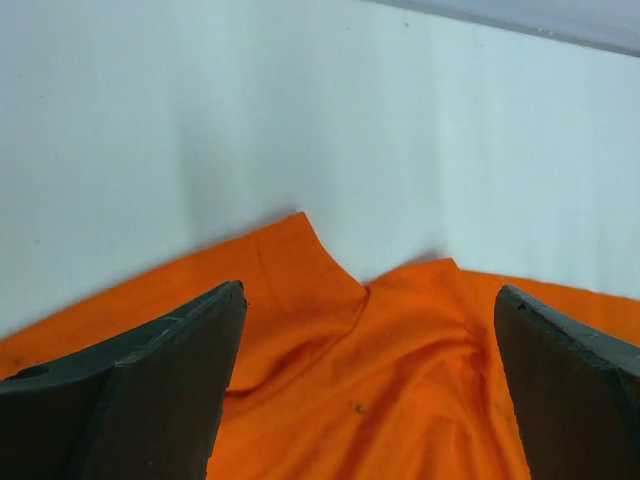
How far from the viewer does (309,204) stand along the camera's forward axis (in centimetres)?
25.4

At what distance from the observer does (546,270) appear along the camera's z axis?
34.4cm

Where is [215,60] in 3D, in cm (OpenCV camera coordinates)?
(-5.3, -9.3, 22.9)

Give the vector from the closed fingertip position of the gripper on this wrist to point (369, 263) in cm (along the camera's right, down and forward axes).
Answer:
(1.6, -0.4, 12.3)

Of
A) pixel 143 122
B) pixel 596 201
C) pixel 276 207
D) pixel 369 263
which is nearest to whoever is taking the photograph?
pixel 143 122

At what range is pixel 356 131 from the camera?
0.265m

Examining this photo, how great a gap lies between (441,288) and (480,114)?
0.132 m

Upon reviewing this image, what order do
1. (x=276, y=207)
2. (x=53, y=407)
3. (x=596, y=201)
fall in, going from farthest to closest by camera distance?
(x=596, y=201), (x=276, y=207), (x=53, y=407)

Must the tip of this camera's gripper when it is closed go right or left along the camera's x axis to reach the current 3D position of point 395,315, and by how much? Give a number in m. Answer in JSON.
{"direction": "right", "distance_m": 0.033}

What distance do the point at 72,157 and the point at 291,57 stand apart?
122mm

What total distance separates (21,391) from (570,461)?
101 millimetres

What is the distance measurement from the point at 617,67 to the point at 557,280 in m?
0.215

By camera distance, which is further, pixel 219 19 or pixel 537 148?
pixel 537 148

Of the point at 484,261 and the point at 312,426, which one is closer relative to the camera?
the point at 312,426

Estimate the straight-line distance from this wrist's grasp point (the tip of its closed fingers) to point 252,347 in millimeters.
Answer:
112

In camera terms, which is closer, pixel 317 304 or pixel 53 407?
pixel 53 407

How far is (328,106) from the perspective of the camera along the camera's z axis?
0.256 metres

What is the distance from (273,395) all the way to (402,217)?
0.134 m

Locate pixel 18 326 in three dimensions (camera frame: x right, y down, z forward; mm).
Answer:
(-130, 37, 200)

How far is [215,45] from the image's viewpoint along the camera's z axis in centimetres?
22.8

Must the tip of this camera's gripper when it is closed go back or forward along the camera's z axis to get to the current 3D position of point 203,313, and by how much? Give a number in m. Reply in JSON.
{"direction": "back", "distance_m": 0.029}

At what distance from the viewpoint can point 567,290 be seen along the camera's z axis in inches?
14.00

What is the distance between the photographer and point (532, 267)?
336mm

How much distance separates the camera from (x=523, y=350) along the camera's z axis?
11.5 centimetres

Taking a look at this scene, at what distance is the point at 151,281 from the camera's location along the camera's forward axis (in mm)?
219

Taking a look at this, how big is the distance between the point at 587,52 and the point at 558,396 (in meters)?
0.382

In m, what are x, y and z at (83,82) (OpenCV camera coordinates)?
(-0.106, -0.071, 0.205)
